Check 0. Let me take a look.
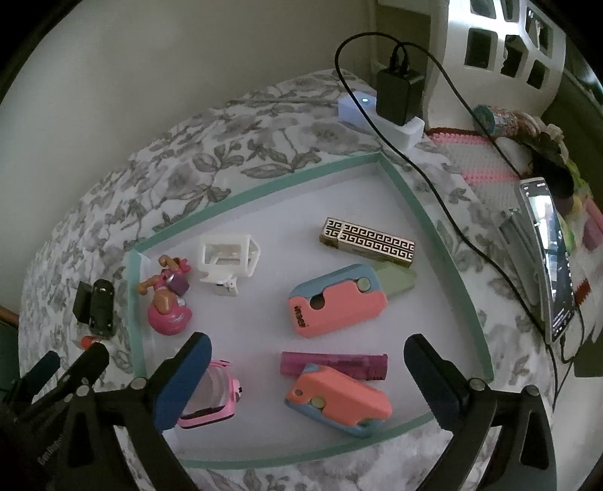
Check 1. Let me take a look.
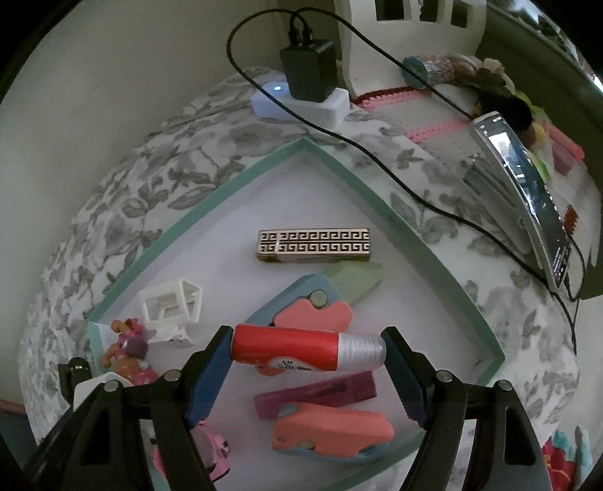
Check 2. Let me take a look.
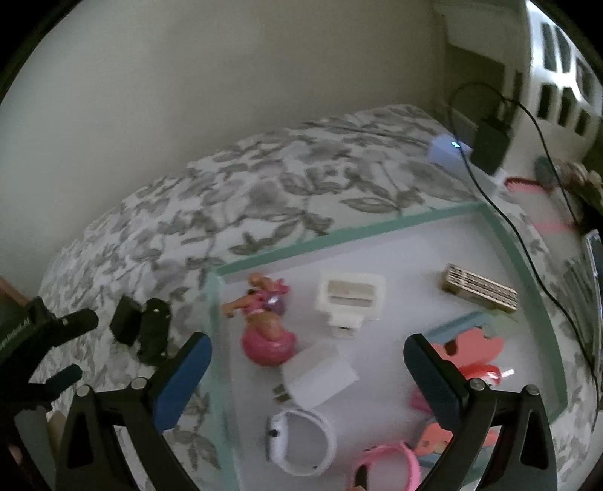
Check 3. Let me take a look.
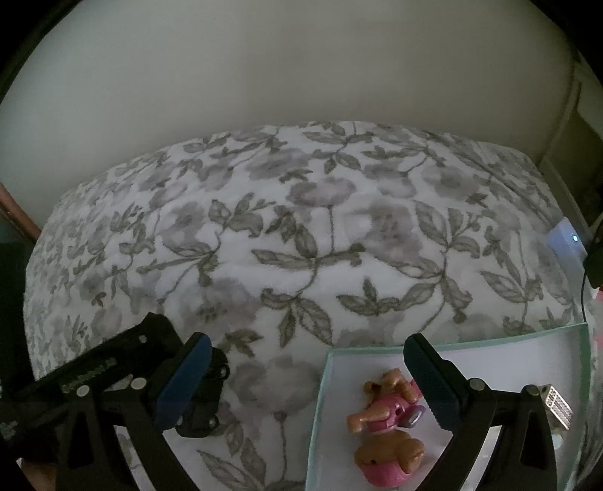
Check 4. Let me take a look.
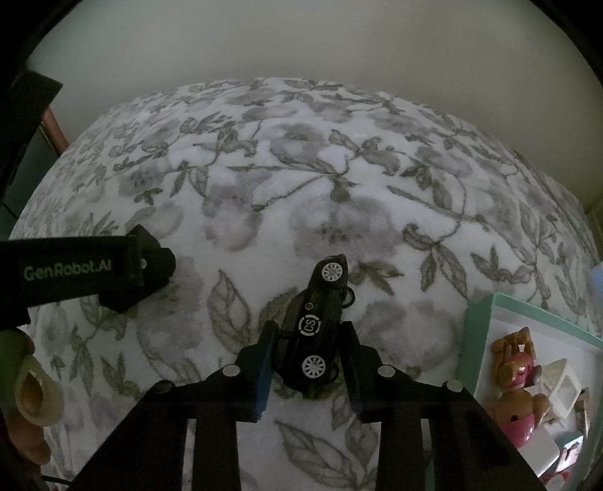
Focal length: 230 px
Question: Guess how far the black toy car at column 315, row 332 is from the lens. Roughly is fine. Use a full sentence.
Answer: Measured from the camera, the black toy car at column 315, row 332 is 10 cm away.

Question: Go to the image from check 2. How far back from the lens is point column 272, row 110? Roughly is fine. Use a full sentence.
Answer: Point column 272, row 110 has a depth from the camera of 39 cm.

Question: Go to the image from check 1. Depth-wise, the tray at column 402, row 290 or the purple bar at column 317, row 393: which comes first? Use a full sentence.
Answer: The tray at column 402, row 290 and the purple bar at column 317, row 393 differ in depth, and the closer of them is the purple bar.

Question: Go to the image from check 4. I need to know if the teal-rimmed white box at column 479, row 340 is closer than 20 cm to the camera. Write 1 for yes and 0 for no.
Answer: 1

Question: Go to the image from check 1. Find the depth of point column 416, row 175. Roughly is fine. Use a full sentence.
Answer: The distance from the camera to point column 416, row 175 is 19 cm.

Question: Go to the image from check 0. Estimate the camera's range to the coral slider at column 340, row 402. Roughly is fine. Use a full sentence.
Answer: The coral slider at column 340, row 402 is at a depth of 14 cm.

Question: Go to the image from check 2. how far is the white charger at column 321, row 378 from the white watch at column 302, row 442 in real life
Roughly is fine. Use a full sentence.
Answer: The 3D distance between the white watch at column 302, row 442 and the white charger at column 321, row 378 comes to 6 cm.

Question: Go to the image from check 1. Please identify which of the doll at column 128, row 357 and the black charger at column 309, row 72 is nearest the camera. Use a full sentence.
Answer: In the comparison between the doll at column 128, row 357 and the black charger at column 309, row 72, the closer to the camera is the doll.

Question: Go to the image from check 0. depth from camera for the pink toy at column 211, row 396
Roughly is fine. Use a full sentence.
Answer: The pink toy at column 211, row 396 appears at a camera distance of 14 cm.

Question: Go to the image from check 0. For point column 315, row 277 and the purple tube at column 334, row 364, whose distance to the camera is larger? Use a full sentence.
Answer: Checking point column 315, row 277 against the purple tube at column 334, row 364, the farther from the camera turns out to be point column 315, row 277.

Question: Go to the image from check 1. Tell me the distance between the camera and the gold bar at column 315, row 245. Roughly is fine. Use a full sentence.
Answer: The estimated depth of the gold bar at column 315, row 245 from the camera is 16 cm.

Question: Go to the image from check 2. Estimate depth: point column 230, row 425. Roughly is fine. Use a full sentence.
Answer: The distance between the lens and point column 230, row 425 is 15 cm.

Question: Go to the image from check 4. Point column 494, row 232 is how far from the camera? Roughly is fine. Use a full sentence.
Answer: The camera is separated from point column 494, row 232 by 15 cm.

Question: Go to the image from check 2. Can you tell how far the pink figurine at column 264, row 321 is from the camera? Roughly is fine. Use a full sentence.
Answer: Relative to the camera, the pink figurine at column 264, row 321 sits at a depth of 16 cm.

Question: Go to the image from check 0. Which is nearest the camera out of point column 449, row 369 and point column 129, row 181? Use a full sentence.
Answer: Of point column 449, row 369 and point column 129, row 181, the lower depth value goes to point column 449, row 369.

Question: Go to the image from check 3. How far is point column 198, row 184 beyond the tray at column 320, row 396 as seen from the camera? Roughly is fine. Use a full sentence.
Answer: The distance from the camera to point column 198, row 184 exceeds that to the tray at column 320, row 396 by 15 cm.

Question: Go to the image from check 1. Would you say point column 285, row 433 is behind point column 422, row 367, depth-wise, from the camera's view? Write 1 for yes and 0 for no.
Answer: 1

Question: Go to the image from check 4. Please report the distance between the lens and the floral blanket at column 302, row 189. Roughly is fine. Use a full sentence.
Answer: The floral blanket at column 302, row 189 has a depth from the camera of 16 cm.

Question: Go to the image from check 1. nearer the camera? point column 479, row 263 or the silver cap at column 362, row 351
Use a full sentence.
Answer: Of point column 479, row 263 and the silver cap at column 362, row 351, the camera is closer to the silver cap at column 362, row 351.

